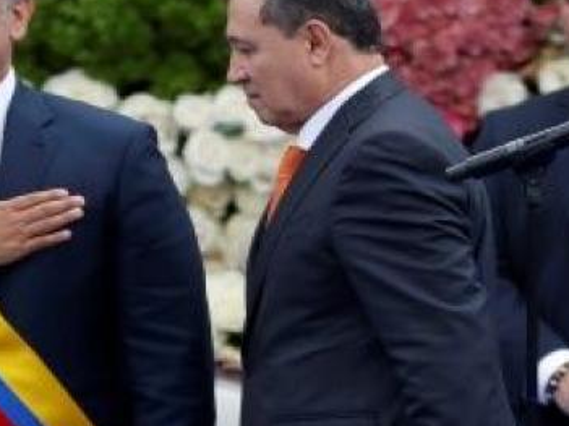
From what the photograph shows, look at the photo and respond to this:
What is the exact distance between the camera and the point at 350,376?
956 centimetres

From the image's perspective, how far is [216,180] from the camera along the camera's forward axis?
14.4m

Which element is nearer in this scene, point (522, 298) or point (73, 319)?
point (73, 319)

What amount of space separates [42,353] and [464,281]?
748 millimetres

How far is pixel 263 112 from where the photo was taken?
9922 mm

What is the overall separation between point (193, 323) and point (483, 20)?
441cm

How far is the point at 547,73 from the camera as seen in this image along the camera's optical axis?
14.4 m

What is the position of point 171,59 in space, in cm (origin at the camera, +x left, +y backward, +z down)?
(26, -1469, -35)

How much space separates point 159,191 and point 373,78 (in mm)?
409

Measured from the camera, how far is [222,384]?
13374 millimetres

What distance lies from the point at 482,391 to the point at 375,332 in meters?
0.21

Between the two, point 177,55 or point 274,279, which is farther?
point 177,55

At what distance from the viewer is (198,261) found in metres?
10.1

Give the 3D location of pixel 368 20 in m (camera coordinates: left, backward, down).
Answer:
(-0.13, -9.90, -0.30)

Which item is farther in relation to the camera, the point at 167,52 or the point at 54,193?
the point at 167,52

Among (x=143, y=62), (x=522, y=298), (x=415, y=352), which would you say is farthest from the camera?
(x=143, y=62)

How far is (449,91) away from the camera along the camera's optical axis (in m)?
14.4

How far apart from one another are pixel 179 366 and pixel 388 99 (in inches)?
20.9

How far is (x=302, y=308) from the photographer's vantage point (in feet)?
31.6

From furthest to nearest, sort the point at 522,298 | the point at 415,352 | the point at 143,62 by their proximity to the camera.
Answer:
the point at 143,62 > the point at 522,298 > the point at 415,352

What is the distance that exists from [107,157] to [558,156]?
253cm

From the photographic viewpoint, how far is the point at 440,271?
30.8 ft

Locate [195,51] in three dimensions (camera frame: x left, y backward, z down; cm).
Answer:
(20, -1477, -37)
